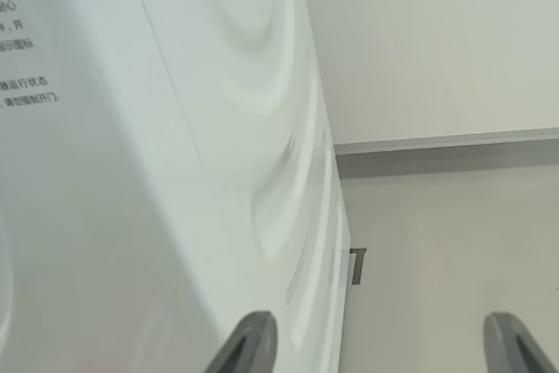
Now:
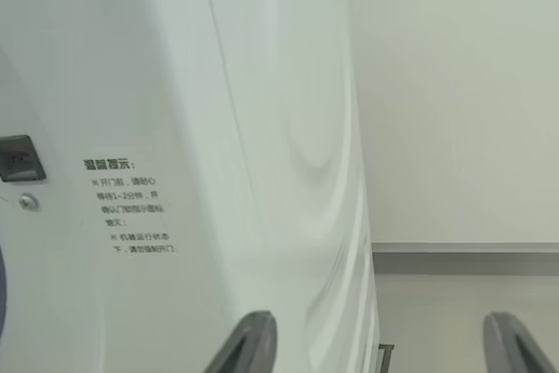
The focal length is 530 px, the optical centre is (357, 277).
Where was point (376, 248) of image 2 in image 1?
[339, 148]
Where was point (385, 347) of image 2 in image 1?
[357, 251]
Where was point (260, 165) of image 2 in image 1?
[164, 4]
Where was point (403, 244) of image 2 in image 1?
[368, 144]
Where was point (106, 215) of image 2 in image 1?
out of view
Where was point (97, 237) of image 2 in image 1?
out of view
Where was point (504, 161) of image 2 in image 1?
[471, 41]
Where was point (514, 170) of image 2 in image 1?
[482, 50]
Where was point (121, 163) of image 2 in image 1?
out of view
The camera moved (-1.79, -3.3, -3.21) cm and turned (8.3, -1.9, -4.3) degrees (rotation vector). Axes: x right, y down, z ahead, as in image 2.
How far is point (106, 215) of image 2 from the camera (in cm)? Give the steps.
Match in image 1: out of view, so can't triangulate
Depth by eye ≈ 23.2 cm
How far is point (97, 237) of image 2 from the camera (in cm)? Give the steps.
Match in image 1: out of view, so can't triangulate
Depth by eye ≈ 23.8 cm
